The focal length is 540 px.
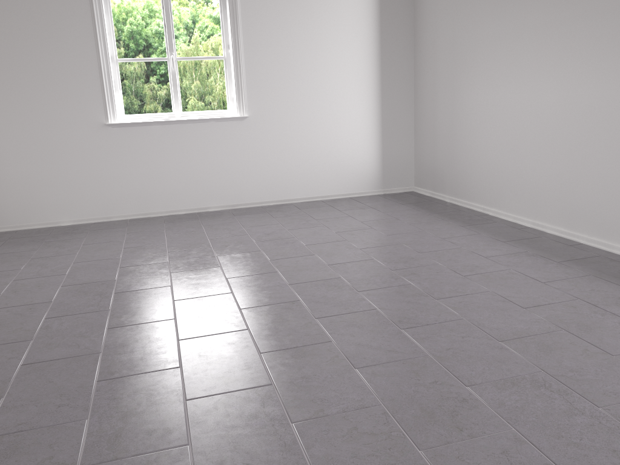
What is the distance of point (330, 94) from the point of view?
5.17m

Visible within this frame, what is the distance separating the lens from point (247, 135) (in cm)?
503

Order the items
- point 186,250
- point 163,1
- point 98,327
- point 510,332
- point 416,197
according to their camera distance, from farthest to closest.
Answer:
point 416,197
point 163,1
point 186,250
point 98,327
point 510,332

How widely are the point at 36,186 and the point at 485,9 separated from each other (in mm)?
3960

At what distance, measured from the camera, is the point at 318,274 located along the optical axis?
3051 mm

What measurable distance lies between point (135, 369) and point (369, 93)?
3948 millimetres

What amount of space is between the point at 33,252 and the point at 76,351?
6.42ft

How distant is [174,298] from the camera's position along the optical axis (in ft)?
9.10

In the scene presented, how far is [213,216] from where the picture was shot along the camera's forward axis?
4.82 metres

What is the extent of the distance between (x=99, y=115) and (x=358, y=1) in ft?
8.47

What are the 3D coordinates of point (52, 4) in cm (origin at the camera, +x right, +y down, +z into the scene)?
(-209, -185, 437)

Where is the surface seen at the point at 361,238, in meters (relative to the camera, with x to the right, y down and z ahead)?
(0.36, 0.04, 3.81)

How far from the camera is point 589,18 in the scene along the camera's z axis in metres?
3.19

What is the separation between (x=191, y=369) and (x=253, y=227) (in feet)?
7.76

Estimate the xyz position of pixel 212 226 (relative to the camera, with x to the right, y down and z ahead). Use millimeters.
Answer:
(-807, -52, 4431)

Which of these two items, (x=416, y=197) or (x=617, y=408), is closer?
(x=617, y=408)

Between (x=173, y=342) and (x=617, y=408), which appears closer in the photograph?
(x=617, y=408)

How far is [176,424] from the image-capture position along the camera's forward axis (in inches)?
65.6

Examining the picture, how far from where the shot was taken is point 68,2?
4.39m

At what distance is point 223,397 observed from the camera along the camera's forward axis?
181 centimetres

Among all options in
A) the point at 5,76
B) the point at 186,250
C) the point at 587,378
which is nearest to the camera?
the point at 587,378

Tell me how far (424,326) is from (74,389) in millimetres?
1388

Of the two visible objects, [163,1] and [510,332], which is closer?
[510,332]
